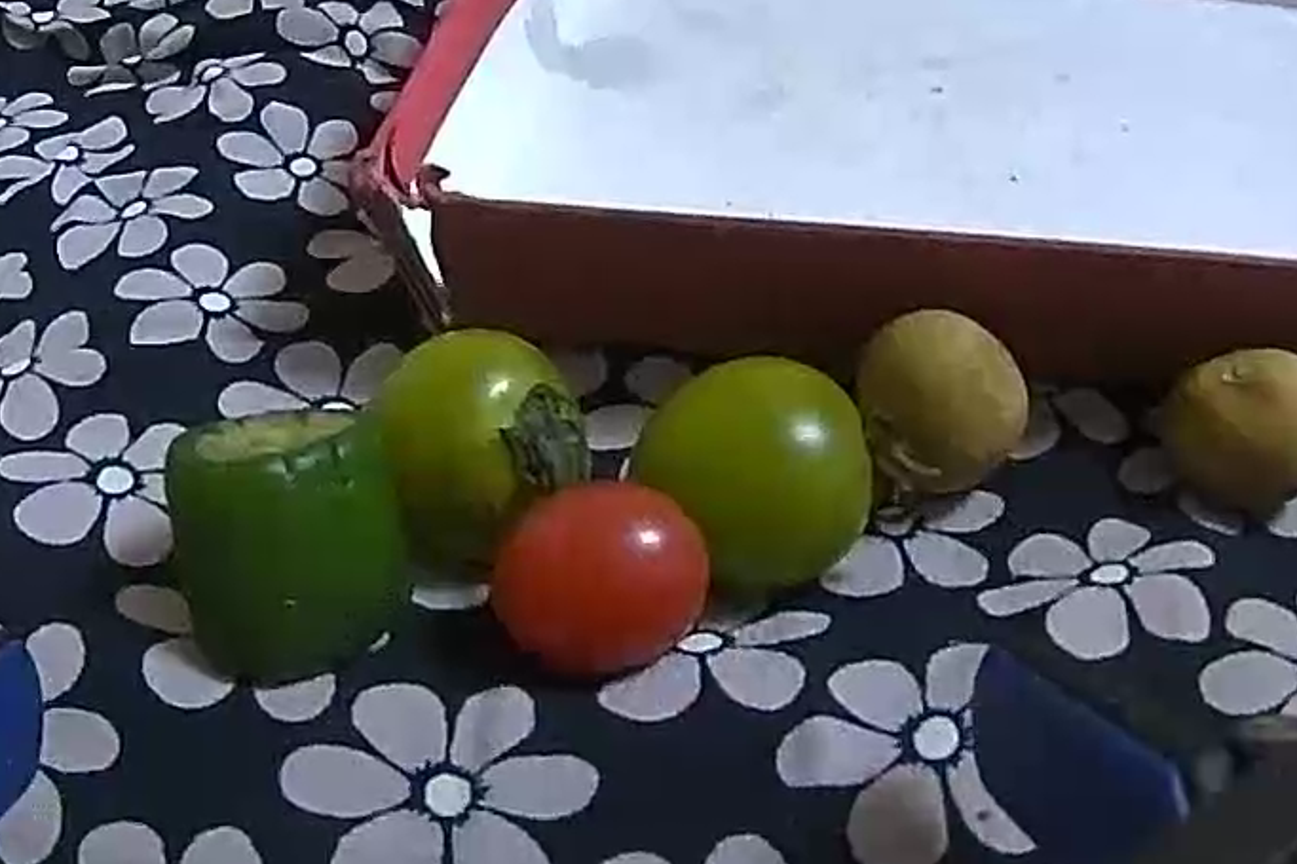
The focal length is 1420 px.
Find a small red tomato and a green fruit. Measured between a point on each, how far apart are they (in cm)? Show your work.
Small red tomato: pixel (601, 576), depth ≈ 17.5 cm
Green fruit: pixel (758, 447), depth ≈ 18.9 cm
Difference across the image ≈ 2.7 cm
Depth difference = 18.9 - 17.5 = 1.4 cm
Straight-line distance = sqrt(difference across the image^2 + depth difference^2) = sqrt(2.7^2 + 1.4^2) = 3.0 cm
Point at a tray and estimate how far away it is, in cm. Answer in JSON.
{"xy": [726, 95], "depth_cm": 32.1}
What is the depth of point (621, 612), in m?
0.175
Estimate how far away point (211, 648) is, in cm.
18.1
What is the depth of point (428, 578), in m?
0.195
